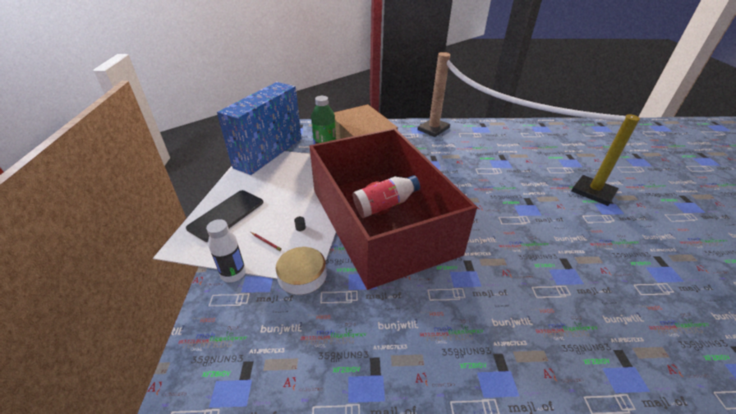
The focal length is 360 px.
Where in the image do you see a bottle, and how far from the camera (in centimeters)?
(225, 251), 57.7 centimeters

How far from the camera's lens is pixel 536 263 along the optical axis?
669mm

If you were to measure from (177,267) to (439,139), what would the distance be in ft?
3.289

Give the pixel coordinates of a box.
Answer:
(260,126)

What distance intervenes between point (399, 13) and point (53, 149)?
1709mm

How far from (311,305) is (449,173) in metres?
0.483

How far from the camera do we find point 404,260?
60.6cm

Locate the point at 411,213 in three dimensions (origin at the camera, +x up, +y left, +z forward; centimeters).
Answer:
(-1.3, -9.2, 76.4)

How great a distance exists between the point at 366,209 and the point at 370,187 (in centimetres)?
4.4

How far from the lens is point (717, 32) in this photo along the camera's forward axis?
1189 millimetres

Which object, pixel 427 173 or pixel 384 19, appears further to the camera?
pixel 384 19

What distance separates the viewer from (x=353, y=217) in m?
0.576

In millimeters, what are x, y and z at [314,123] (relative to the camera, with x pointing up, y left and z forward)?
(207, 134, 894)

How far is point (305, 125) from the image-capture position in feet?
3.517

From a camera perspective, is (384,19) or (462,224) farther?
(384,19)

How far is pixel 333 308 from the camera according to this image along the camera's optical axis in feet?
1.931

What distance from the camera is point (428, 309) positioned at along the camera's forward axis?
0.590m

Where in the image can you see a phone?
[226, 212]

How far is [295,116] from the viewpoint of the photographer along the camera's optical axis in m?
0.944

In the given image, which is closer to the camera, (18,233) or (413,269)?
(413,269)
